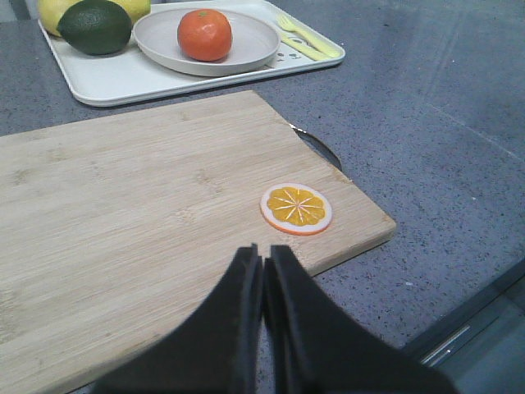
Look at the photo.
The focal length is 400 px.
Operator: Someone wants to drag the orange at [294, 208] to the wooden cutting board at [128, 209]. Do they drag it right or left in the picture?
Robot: left
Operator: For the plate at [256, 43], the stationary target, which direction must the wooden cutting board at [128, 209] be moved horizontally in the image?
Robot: right
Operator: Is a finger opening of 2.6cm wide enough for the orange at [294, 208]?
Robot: no
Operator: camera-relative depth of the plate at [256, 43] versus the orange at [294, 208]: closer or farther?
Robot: farther
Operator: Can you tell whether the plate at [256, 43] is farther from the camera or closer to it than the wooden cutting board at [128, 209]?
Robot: farther
